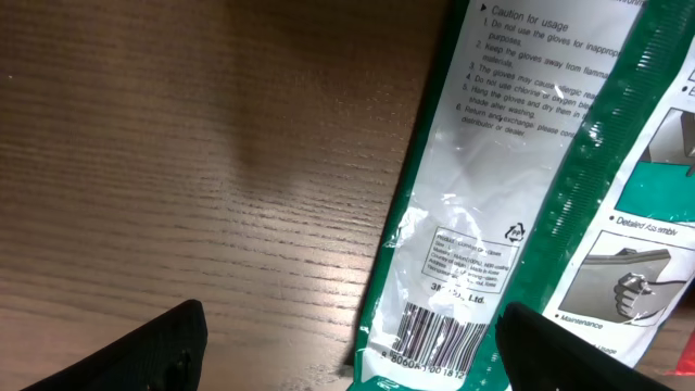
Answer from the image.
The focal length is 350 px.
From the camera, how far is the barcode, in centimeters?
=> 15.2
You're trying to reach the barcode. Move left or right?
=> right
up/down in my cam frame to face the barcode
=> down
